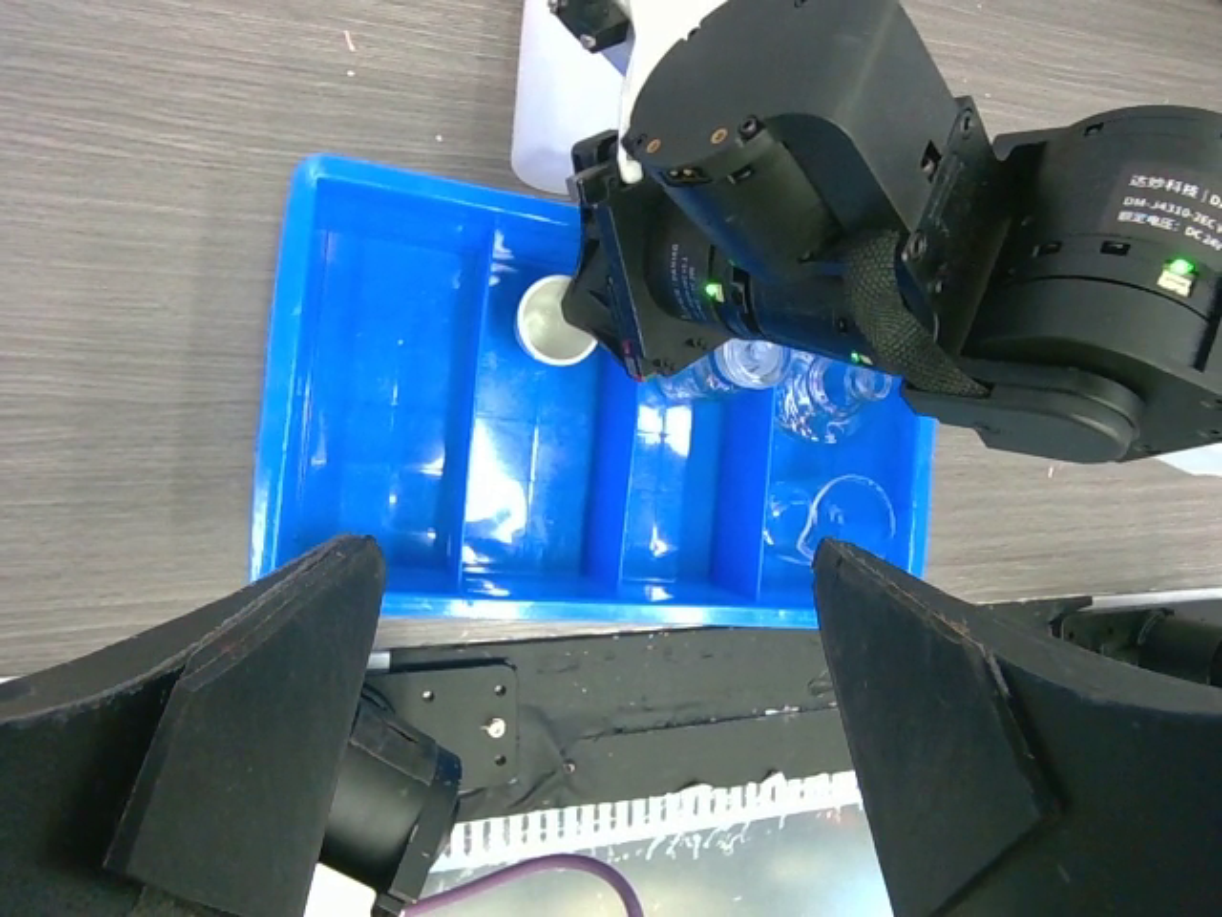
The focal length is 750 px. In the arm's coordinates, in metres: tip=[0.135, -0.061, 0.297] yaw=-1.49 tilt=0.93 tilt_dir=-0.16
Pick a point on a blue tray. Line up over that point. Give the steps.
Blue tray: pixel (524, 488)
Going straight down, the gripper lands at: (449, 502)
Offset right in the image ≈ 0.044 m
Offset up in the image ≈ 0.007 m
Image right, in the arm's axes = (cos(yaw), sin(yaw)) = (cos(-1.49), sin(-1.49)) = (0.081, -0.997)
Image up, in the arm's axes = (-sin(yaw), cos(yaw)) = (0.997, 0.081)
Move = offset right * image right + offset up * image up = 0.044 * (0.081, -0.997) + 0.007 * (0.997, 0.081) = (0.011, -0.043) m
Target = tip + move = (0.135, -0.061) + (0.011, -0.043) = (0.146, -0.104) m
Length of the move = sqrt(0.011^2 + (-0.043)^2) = 0.044 m
Lined up already (within 0.02 m)? 0.044 >= 0.02, so no
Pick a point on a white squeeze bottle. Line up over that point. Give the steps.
White squeeze bottle: pixel (569, 85)
Going straight down, the gripper lands at: (449, 502)
Offset right in the image ≈ 0.056 m
Offset up in the image ≈ 0.219 m
Image right, in the arm's axes = (cos(yaw), sin(yaw)) = (cos(-1.49), sin(-1.49)) = (0.081, -0.997)
Image up, in the arm's axes = (-sin(yaw), cos(yaw)) = (0.997, 0.081)
Move = offset right * image right + offset up * image up = 0.056 * (0.081, -0.997) + 0.219 * (0.997, 0.081) = (0.223, -0.038) m
Target = tip + move = (0.135, -0.061) + (0.223, -0.038) = (0.358, -0.099) m
Length of the move = sqrt(0.223^2 + (-0.038)^2) = 0.226 m
Lined up already (within 0.02 m)? 0.226 >= 0.02, so no
